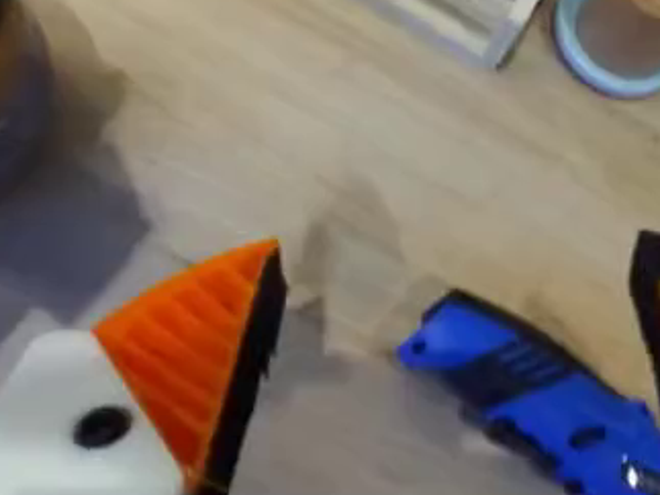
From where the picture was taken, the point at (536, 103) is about 38.7 centimetres away.
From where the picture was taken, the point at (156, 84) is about 37.1 centimetres away.
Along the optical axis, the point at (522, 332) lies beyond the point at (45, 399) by 19.4 centimetres.
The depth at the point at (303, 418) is 34.4 centimetres.
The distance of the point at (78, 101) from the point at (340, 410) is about 18.7 centimetres.
